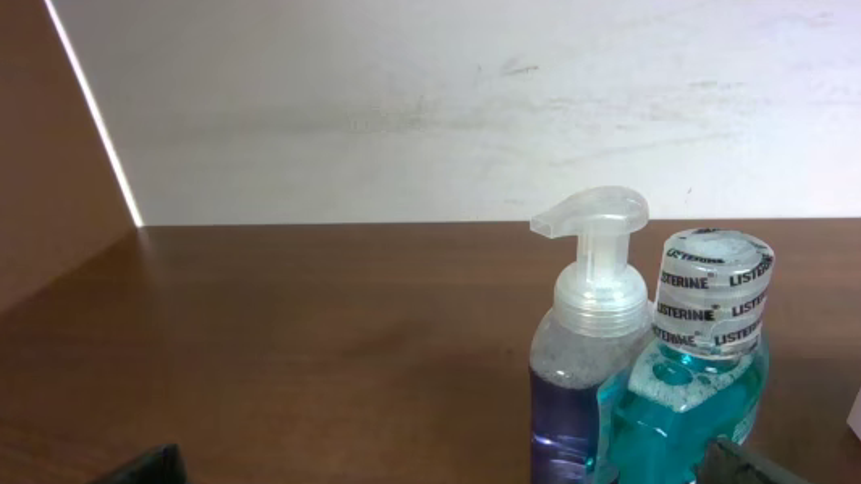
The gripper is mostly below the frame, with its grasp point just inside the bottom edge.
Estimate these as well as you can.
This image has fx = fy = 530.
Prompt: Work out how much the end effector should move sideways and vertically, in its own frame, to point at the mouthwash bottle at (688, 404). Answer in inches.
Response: 3.0 in right and 1.3 in down.

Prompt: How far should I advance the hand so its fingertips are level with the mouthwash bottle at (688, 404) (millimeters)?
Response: Approx. 58 mm.

